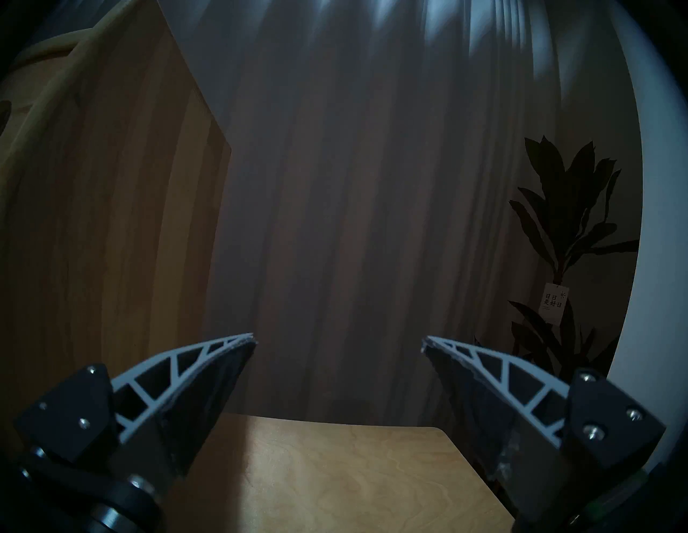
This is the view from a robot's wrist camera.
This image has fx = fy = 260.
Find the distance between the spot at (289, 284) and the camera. 934 millimeters or so.
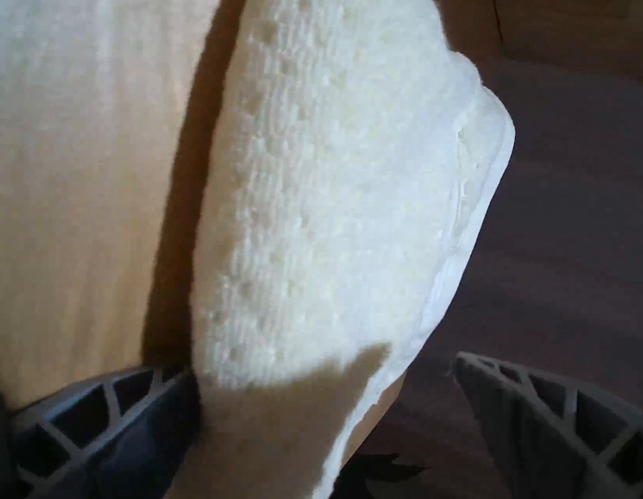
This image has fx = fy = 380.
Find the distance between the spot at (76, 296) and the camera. 75 millimeters or so.
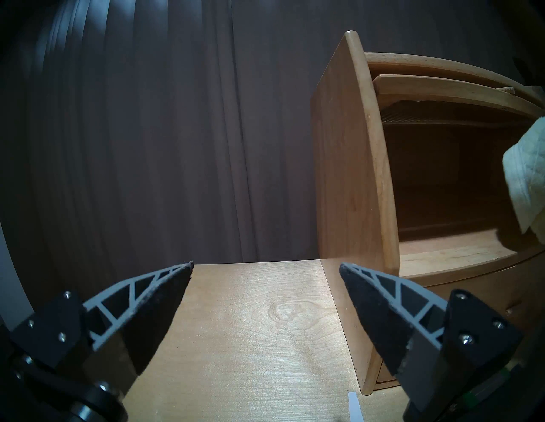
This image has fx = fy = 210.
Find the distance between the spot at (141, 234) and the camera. 1123 millimeters or so.
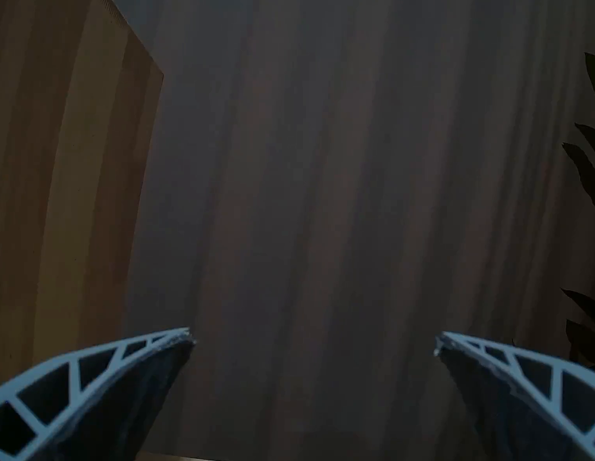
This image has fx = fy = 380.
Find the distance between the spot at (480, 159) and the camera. 965 millimeters or so.
